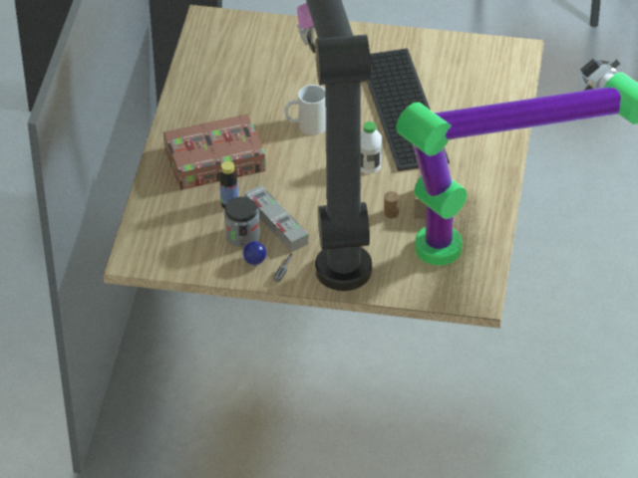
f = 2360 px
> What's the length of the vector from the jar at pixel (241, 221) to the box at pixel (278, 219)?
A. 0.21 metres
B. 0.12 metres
B
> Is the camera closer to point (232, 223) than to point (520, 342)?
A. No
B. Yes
B
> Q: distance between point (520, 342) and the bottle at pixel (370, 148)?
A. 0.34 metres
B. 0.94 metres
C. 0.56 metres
B
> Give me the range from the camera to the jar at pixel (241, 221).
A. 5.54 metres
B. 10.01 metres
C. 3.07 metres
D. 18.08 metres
A
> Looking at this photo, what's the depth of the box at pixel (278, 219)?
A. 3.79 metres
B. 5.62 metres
B
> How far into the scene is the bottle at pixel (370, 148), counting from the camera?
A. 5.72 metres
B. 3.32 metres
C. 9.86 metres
A
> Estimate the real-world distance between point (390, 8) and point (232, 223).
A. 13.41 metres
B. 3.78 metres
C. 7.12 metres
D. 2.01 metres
D
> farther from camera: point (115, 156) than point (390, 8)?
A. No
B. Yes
A
